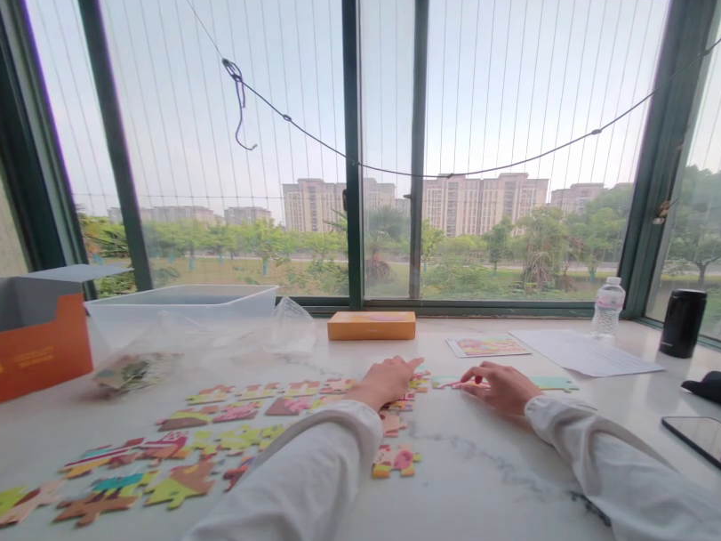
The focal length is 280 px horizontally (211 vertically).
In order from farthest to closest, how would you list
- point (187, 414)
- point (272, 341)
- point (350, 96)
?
point (350, 96)
point (272, 341)
point (187, 414)

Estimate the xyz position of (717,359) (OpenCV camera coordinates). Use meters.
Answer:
(0.949, 0.315, 0.542)

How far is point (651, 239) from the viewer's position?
29.85 inches

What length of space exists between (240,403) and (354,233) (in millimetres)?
628

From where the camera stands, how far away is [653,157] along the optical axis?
73.1cm

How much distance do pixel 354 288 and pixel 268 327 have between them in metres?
0.313

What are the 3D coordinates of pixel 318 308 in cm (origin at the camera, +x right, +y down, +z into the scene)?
(-13.2, 17.0, 97.7)

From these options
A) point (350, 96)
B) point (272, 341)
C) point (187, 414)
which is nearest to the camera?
point (187, 414)

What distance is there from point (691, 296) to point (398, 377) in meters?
0.708

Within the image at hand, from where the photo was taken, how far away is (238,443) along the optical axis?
0.378m

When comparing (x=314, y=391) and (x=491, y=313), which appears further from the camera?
(x=491, y=313)

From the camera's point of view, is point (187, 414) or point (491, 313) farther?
point (491, 313)

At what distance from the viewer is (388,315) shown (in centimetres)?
79.7

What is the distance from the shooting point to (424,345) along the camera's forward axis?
67.4cm

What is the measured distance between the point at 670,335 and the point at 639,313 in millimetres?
379

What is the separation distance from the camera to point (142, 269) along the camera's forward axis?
3.746ft

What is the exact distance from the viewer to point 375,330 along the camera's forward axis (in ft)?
2.369

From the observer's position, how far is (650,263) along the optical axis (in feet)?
2.525

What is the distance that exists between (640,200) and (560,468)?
1037mm

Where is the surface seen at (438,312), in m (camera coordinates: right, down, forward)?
(0.267, 0.193, 0.932)

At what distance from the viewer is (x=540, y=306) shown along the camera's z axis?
2.819ft

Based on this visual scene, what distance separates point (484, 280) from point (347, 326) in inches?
193.20
